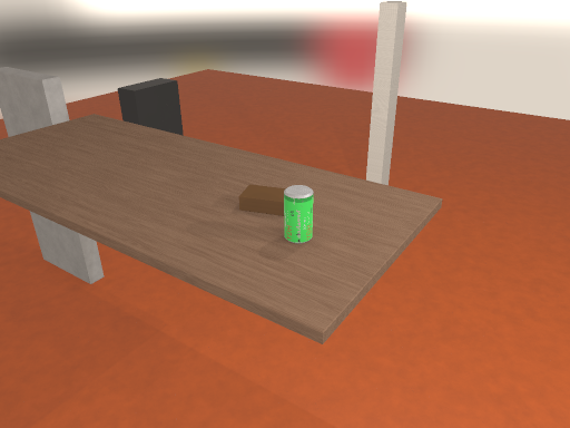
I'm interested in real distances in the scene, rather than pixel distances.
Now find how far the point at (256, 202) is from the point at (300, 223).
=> 0.194 m
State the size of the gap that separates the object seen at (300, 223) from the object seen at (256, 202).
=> 0.078 m
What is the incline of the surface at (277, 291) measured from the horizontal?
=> 0 degrees
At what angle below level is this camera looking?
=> 28 degrees
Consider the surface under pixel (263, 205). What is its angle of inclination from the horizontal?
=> 89 degrees
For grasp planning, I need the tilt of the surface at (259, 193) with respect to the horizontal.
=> 1 degree
